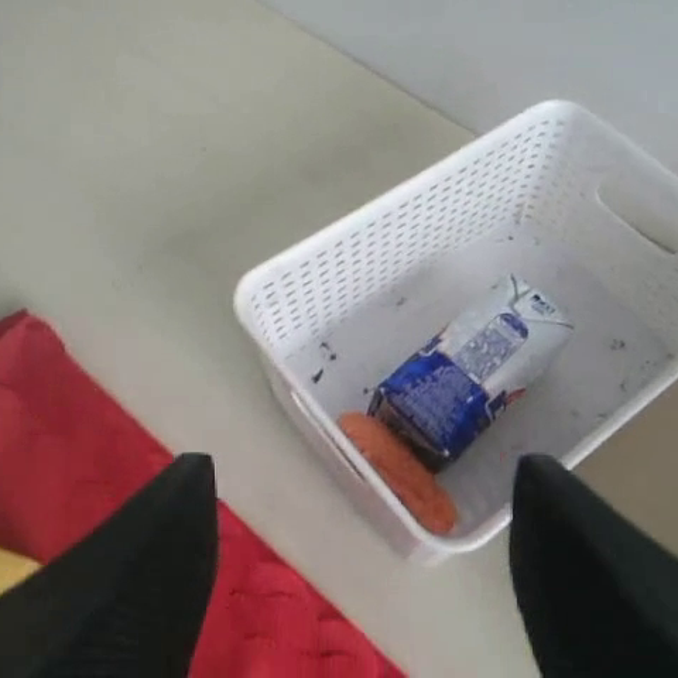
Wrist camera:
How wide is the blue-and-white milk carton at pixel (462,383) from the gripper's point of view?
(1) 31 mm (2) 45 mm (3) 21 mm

2

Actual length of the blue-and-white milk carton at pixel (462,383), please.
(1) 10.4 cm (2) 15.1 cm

1

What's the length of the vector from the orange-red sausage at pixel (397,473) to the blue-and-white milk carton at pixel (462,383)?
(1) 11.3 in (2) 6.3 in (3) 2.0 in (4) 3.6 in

3

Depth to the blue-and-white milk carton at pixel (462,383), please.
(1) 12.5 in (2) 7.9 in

1

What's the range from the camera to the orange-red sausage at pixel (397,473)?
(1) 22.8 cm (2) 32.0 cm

2

